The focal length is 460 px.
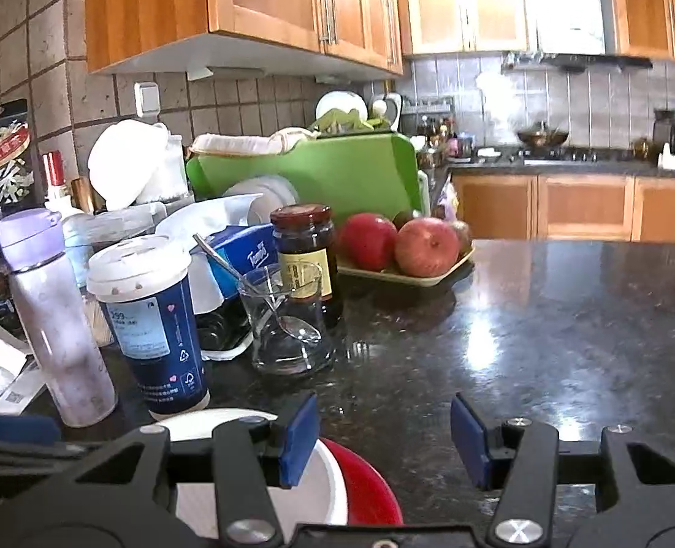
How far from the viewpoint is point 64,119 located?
823 mm

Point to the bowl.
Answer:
[316,488]

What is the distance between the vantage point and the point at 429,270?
21.60 inches

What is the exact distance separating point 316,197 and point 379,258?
0.236 meters

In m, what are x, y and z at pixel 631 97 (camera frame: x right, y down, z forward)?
(1.951, -1.238, 2.465)

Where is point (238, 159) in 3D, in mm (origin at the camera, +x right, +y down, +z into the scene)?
(-173, -196, 759)

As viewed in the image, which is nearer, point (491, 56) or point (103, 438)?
point (103, 438)

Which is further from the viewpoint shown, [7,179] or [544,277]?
[7,179]

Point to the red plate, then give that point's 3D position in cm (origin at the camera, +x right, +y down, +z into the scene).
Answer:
(371, 494), at (1.7, 12.7, 24.1)

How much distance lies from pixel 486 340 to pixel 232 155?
537mm

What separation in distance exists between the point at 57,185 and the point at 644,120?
3.280 m

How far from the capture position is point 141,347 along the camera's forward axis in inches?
12.98

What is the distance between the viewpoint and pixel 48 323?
332 mm

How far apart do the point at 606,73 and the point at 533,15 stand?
2.268 feet

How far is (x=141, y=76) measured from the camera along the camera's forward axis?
39.66 inches

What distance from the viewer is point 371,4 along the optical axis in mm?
1796

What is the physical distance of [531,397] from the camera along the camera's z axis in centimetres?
33.7

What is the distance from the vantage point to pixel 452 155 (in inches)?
105.23

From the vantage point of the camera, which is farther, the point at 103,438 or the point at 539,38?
the point at 539,38
